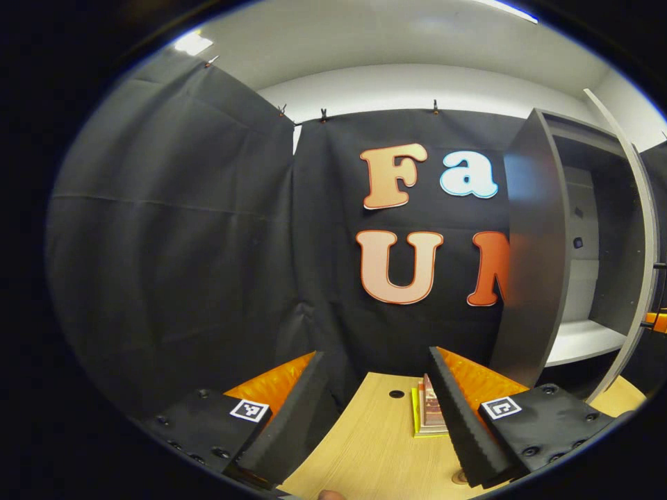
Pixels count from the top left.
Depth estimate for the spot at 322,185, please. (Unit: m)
approximately 0.959 metres
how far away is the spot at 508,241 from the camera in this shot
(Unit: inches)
approximately 24.7 inches
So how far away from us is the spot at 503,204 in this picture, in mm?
approximately 650 millimetres
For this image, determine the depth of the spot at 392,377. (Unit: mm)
approximately 779 millimetres
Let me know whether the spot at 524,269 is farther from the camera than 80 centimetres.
no
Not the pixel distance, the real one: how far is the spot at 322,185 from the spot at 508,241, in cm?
approximately 82.0 centimetres
